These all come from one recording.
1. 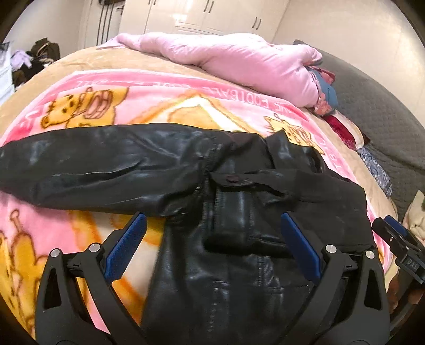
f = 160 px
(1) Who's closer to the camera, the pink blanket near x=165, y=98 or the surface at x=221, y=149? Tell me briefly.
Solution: Closer: the surface at x=221, y=149
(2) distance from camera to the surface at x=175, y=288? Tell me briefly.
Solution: About 11.3 cm from the camera.
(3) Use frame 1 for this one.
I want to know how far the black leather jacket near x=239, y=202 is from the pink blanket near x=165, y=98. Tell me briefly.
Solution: ~31.0 cm
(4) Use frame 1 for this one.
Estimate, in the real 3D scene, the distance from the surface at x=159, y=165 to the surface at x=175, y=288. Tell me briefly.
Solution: ~14.8 cm
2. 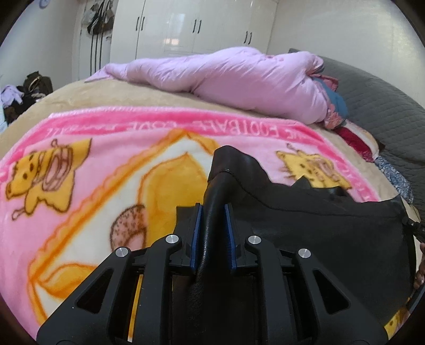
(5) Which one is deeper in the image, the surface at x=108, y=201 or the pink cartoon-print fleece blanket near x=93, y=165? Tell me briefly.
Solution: The pink cartoon-print fleece blanket near x=93, y=165 is farther.
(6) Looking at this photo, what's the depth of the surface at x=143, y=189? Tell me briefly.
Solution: Roughly 20.9 cm.
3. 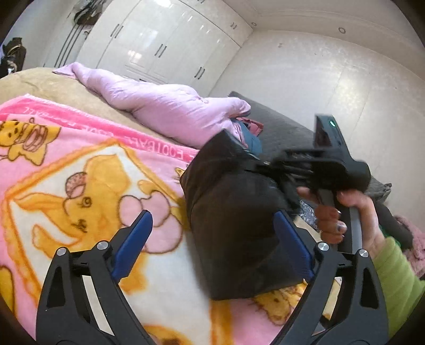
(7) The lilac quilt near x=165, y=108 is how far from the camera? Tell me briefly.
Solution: Close to 73.4 cm.
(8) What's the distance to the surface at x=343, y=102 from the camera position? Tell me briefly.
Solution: 115.4 cm from the camera.
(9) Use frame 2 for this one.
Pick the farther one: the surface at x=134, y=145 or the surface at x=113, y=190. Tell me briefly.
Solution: I think the surface at x=134, y=145.
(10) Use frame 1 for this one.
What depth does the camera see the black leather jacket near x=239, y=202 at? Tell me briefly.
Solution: Looks like 17.8 cm.
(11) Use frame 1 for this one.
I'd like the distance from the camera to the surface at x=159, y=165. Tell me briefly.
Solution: Approximately 20.4 cm.
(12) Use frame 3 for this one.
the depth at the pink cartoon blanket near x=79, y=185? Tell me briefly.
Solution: Estimated at 23.8 cm.
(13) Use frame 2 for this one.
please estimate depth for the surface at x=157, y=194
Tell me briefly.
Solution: The surface at x=157, y=194 sits about 20.9 cm away.
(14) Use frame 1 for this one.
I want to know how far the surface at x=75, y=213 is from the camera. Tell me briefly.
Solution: Estimated at 13.5 cm.
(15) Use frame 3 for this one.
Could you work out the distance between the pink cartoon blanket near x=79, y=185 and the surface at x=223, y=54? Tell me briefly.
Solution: Somewhere around 302.3 cm.
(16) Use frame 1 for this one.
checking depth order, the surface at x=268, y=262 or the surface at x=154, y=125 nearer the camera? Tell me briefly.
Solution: the surface at x=268, y=262
